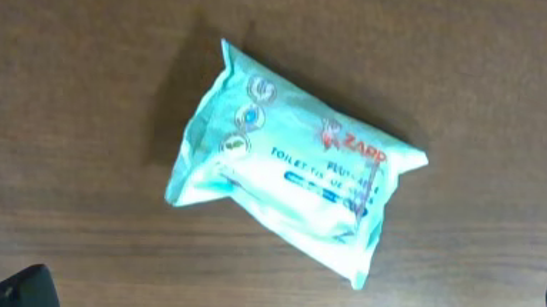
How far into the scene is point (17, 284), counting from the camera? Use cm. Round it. 8 centimeters
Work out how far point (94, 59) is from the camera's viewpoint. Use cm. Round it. 23 centimeters
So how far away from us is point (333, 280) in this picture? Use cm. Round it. 27 centimeters
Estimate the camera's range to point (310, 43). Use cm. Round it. 25 centimeters
